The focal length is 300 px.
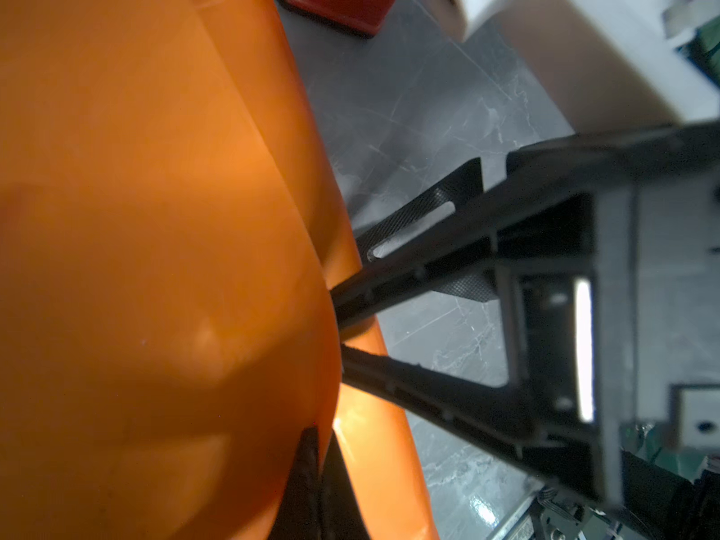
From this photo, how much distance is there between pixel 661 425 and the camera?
0.069m

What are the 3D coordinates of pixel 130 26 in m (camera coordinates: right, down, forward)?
(-0.069, -0.068, 0.083)

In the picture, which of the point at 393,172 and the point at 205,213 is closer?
the point at 205,213

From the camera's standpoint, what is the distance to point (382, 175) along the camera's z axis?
19.8 cm

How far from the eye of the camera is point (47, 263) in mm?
78

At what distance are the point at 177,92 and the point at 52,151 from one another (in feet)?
0.130

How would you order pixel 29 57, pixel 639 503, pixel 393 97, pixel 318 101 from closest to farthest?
1. pixel 29 57
2. pixel 318 101
3. pixel 393 97
4. pixel 639 503

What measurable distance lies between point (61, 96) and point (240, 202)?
2.24 inches

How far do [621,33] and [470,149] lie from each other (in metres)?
0.167

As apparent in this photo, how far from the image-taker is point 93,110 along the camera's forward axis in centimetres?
8.0

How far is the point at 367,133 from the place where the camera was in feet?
0.622

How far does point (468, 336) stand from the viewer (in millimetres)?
254

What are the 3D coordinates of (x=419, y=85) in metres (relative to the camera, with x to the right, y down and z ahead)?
(0.038, -0.115, 0.209)

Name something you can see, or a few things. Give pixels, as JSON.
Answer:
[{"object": "paper", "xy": [116, 234]}]

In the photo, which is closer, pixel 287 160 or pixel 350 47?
pixel 287 160

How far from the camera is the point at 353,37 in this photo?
18.0 cm

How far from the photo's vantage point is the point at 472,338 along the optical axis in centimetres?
25.6

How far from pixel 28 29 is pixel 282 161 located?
0.079m
